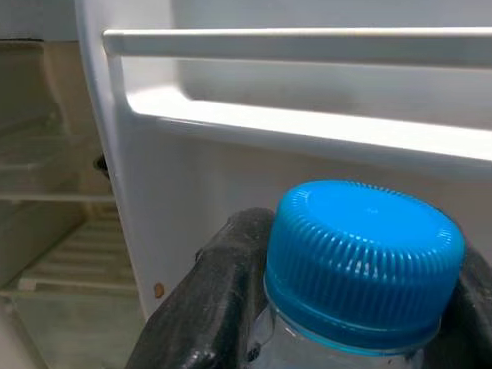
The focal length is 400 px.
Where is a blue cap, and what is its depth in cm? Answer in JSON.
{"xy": [364, 265], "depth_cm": 5.8}
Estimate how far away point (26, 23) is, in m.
0.47
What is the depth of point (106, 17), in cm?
24.9
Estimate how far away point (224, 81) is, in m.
0.30
